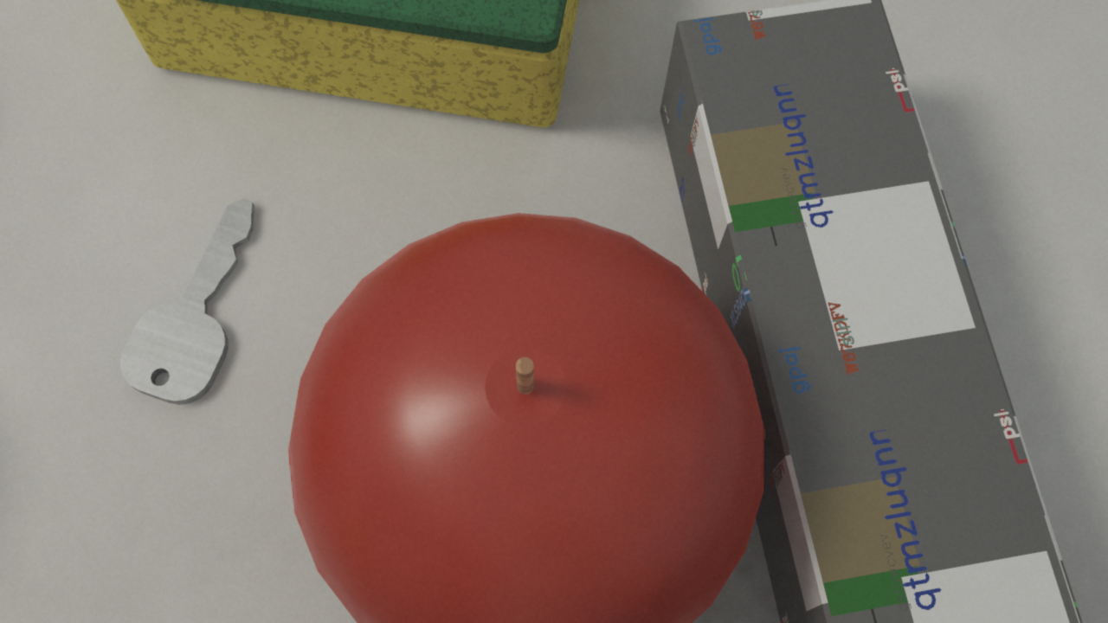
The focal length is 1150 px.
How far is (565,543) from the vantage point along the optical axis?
16.8cm

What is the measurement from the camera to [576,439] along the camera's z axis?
0.169 meters

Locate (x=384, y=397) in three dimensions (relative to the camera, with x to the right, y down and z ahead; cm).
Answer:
(-2.6, 1.3, 17.4)

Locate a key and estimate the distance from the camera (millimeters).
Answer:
(188, 323), 251 millimeters

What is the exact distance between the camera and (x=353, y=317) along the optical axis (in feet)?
0.613

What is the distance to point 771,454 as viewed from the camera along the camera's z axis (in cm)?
21.8

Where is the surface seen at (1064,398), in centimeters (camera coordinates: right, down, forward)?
(11.1, 1.9, 25.1)

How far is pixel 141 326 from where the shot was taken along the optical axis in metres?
0.251

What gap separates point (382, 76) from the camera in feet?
0.856

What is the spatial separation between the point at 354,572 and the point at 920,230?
12.4cm

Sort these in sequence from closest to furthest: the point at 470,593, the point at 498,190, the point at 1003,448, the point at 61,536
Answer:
the point at 470,593 → the point at 1003,448 → the point at 61,536 → the point at 498,190

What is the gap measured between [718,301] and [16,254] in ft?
0.515

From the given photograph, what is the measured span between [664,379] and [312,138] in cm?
13.1

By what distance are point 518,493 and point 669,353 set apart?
3.2cm

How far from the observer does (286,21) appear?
9.69 inches

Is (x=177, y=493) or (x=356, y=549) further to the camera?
(x=177, y=493)

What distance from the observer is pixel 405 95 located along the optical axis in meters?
0.267
